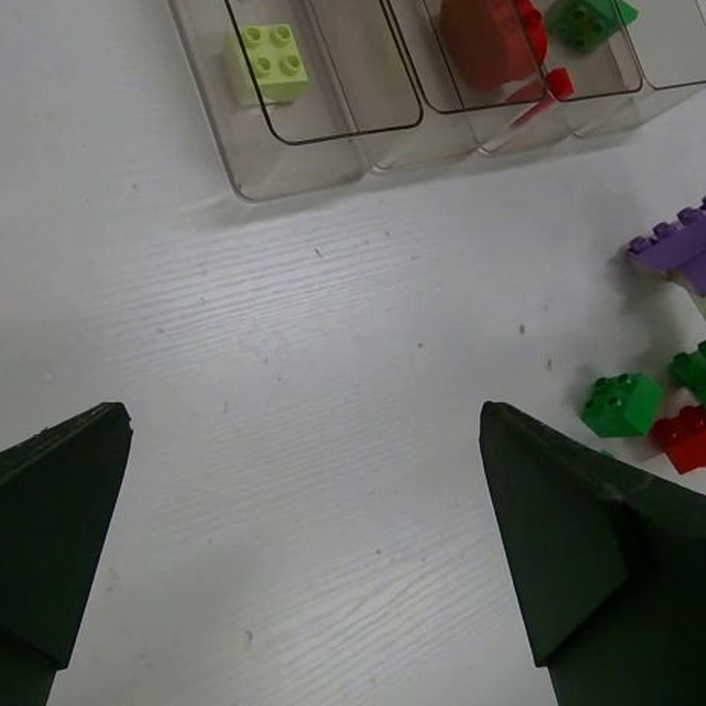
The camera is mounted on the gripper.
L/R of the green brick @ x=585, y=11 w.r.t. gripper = Right.
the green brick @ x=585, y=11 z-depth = 38 centimetres.
